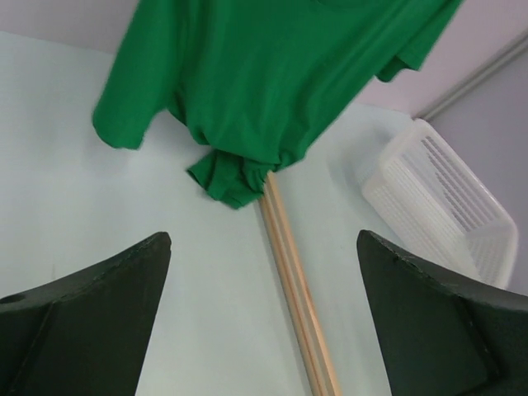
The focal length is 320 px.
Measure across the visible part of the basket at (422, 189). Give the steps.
Real size ≈ 35.2 cm
Edges: (386, 148), (505, 286)
Size in pixels = sqrt((505 - 386)^2 + (286 - 148)^2) = 182 px
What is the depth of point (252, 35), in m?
0.32
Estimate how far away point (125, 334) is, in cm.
10.3
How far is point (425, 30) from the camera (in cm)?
45.3
